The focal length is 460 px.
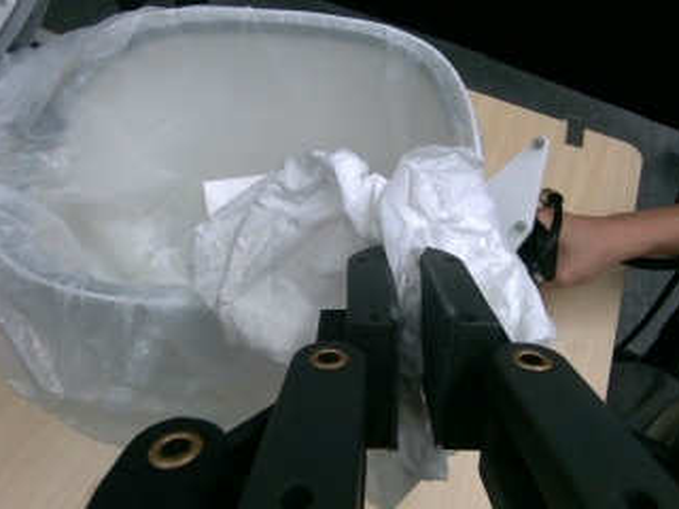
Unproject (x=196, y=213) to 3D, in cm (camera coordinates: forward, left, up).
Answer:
(31.6, 9.6, 2.8)

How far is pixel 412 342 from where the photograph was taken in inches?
3.81

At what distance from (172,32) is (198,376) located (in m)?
0.191

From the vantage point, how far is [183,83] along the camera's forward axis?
10.82 inches

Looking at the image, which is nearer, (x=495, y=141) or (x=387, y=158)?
(x=387, y=158)

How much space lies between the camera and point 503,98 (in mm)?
1451

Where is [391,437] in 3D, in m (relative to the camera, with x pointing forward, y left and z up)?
(0.082, -0.009, -0.033)

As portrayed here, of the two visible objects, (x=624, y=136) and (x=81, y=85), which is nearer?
(x=81, y=85)

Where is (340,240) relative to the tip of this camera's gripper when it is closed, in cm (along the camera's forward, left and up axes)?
(0.7, 1.5, 1.1)

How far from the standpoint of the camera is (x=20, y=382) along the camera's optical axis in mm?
200

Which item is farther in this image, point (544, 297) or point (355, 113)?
point (544, 297)

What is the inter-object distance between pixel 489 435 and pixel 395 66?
0.732 feet

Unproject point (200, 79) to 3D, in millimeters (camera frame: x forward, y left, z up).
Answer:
(276, 82, 104)

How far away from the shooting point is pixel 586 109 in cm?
144.8

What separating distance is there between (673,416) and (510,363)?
540 millimetres

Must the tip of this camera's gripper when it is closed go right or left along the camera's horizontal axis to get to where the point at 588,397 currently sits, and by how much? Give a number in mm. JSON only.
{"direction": "right", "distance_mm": 19}

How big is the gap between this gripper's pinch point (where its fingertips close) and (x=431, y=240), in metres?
0.014

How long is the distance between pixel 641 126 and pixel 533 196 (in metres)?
1.501

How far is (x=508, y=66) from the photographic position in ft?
5.001

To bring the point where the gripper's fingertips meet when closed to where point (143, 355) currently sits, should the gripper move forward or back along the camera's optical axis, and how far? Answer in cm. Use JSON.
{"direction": "forward", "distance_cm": 5.4}

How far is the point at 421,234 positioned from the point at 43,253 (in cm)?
14.0

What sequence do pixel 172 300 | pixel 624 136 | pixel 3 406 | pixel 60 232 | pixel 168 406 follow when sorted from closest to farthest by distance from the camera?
pixel 172 300 → pixel 168 406 → pixel 60 232 → pixel 3 406 → pixel 624 136

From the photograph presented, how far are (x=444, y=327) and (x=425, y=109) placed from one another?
0.197 meters

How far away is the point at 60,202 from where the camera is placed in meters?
0.211

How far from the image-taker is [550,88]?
4.869 ft

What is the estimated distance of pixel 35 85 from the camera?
0.661 feet

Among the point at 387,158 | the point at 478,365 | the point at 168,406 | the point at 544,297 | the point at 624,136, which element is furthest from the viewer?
the point at 624,136
